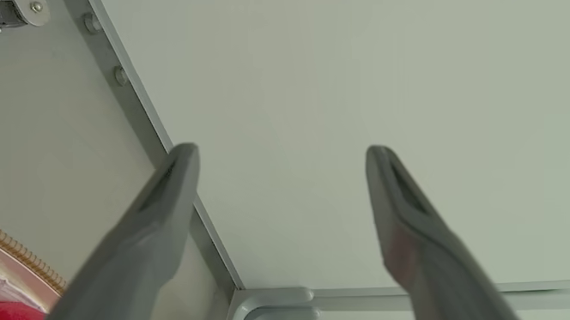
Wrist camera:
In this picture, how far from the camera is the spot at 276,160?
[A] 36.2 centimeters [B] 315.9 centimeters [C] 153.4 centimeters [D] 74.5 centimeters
D
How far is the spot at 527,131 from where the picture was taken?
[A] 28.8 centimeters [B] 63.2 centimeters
B
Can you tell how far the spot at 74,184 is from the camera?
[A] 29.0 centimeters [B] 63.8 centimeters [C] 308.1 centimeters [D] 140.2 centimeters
B
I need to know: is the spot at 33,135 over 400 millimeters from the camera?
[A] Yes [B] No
A
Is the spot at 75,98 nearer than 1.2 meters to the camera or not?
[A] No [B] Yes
B
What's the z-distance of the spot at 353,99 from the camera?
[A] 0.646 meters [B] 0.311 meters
A
